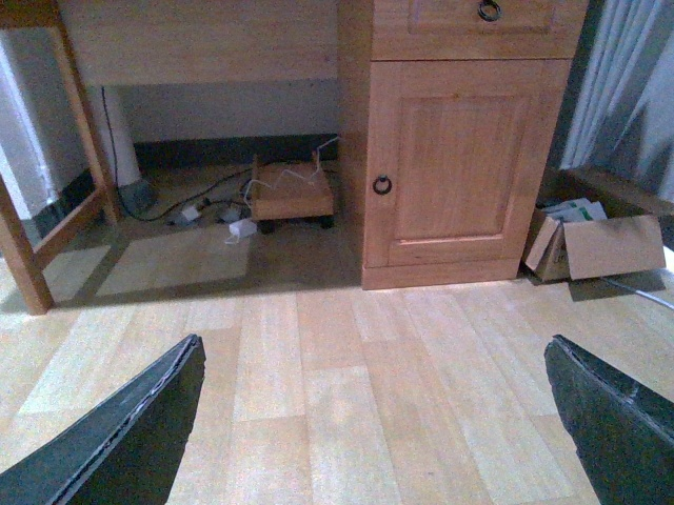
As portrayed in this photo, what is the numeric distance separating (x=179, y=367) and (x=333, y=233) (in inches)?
49.06

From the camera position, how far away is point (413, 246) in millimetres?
1025

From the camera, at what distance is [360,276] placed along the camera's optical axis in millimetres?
1114

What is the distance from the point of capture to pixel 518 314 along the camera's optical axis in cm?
96.8

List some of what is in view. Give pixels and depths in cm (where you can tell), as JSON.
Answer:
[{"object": "cabinet door", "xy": [463, 158], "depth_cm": 92.6}, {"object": "wheeled wooden board", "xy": [296, 192]}, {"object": "cardboard box", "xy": [594, 243]}]

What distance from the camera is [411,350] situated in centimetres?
87.6

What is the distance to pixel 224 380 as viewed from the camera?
0.81 m

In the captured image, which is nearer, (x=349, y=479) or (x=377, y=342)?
(x=349, y=479)

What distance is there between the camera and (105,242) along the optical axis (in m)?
1.32

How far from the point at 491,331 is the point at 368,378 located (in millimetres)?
306

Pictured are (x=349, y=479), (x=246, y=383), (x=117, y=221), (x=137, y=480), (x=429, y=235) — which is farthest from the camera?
(x=117, y=221)

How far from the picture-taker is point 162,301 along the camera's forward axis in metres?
1.04

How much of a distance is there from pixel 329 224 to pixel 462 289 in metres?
0.51

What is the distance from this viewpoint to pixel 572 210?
1043 millimetres

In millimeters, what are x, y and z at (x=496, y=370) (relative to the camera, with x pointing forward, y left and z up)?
(828, -316, -225)

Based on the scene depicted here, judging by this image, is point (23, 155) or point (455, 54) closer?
point (455, 54)

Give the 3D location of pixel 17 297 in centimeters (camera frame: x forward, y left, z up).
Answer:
(107.2, 82.6, -10.3)

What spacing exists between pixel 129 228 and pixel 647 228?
1.50 metres
